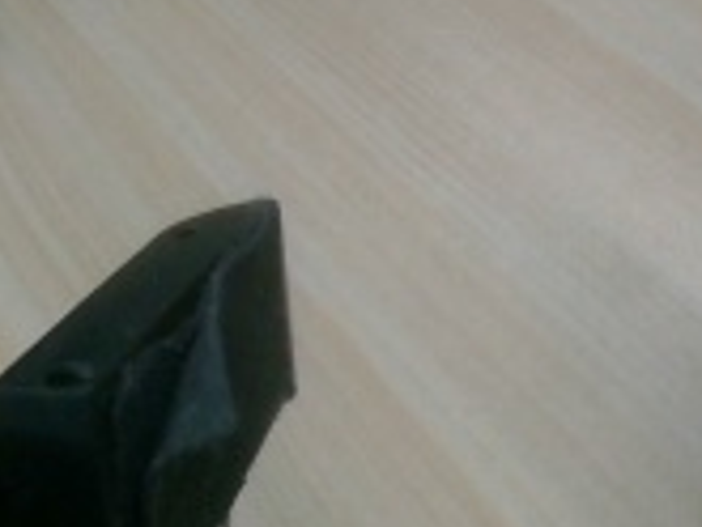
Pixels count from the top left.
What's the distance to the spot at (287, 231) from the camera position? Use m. 0.200m
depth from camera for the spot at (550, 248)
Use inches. 6.8in
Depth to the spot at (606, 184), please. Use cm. 17.5cm
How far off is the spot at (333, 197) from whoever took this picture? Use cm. 19.9cm
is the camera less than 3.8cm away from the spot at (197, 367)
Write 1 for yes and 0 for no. 0
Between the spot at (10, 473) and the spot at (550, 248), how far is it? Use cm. 12.0cm
